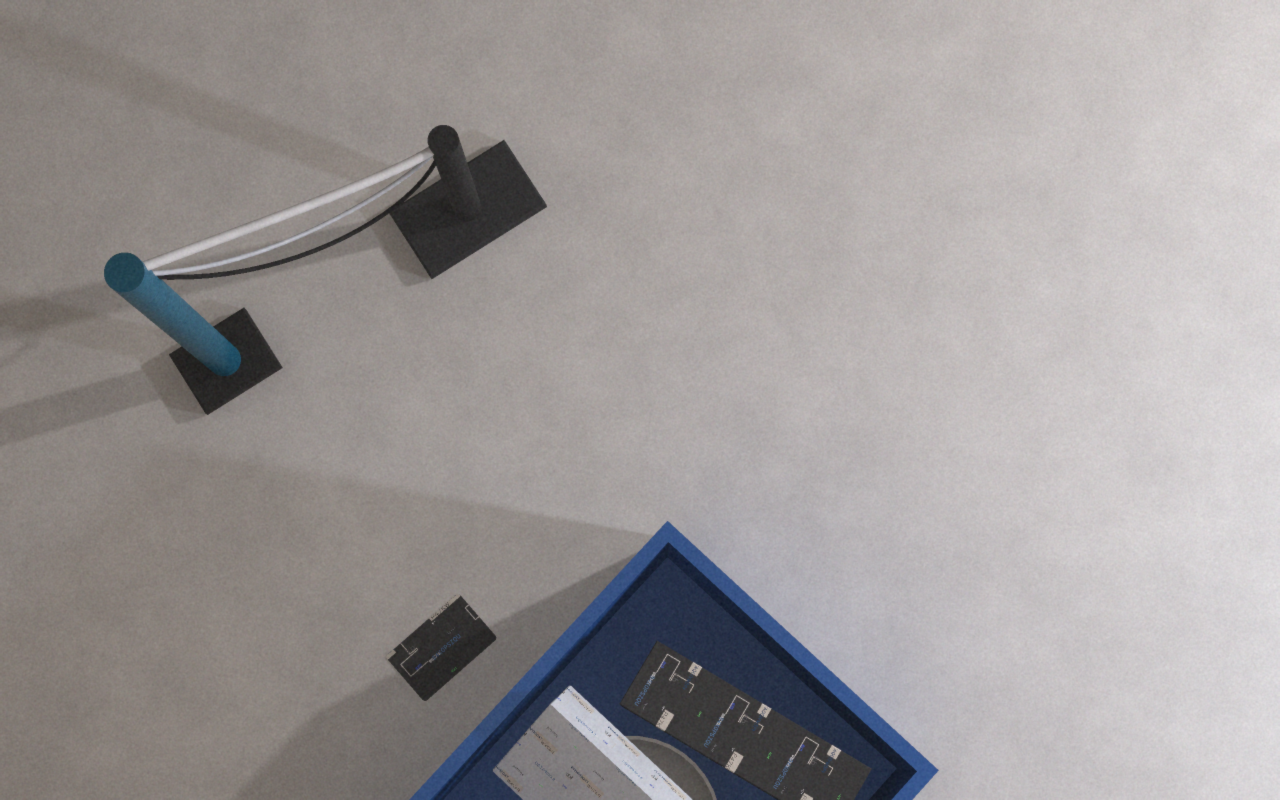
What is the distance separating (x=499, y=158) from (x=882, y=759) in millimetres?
640

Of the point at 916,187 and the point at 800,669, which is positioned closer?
the point at 800,669

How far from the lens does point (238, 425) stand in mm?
2154

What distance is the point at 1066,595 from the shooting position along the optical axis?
83.74 inches

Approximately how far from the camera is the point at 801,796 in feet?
6.356

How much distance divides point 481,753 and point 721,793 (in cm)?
21.9

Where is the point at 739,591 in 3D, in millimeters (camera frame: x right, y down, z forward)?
(82, 157, 1960)

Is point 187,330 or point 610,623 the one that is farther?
point 610,623

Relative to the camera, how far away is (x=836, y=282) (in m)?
2.168

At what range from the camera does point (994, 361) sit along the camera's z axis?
215.7cm

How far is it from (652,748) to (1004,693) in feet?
1.041

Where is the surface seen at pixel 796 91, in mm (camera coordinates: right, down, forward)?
(144, -284, 2193)

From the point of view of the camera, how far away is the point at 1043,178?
218.0cm

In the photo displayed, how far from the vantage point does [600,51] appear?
2200mm

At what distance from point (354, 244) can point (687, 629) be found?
46.3 cm

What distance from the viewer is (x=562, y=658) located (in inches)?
77.76
